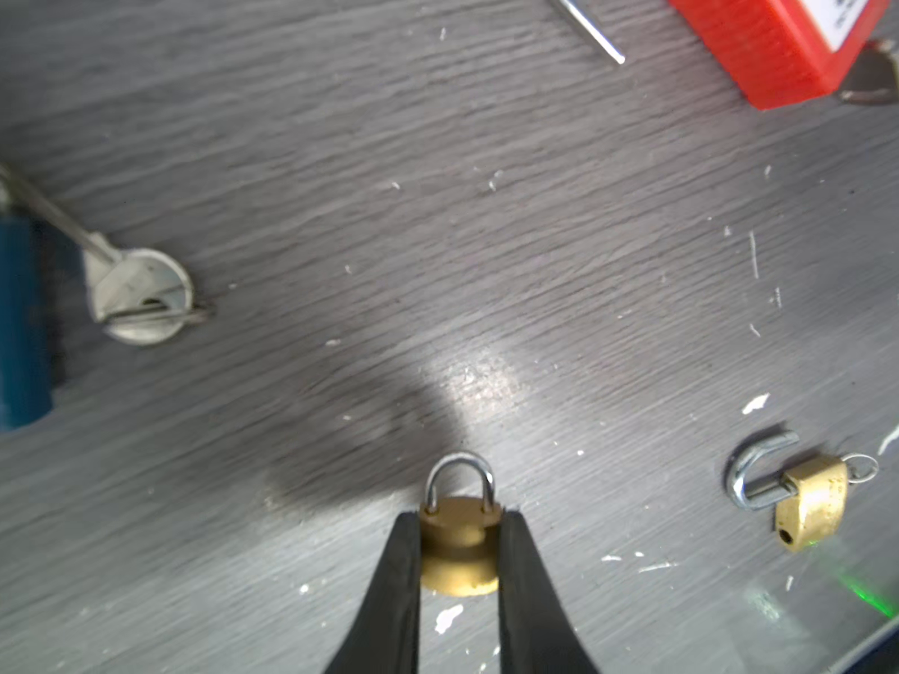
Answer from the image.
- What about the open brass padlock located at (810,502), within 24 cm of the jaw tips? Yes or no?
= Yes.
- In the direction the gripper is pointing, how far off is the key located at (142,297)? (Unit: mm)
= 11
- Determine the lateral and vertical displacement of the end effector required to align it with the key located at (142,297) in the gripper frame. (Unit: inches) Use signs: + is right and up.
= -2.5, 2.2
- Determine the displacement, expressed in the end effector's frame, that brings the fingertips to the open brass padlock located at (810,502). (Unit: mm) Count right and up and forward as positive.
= 151, -49, 48
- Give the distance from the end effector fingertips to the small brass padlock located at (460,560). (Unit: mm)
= 9
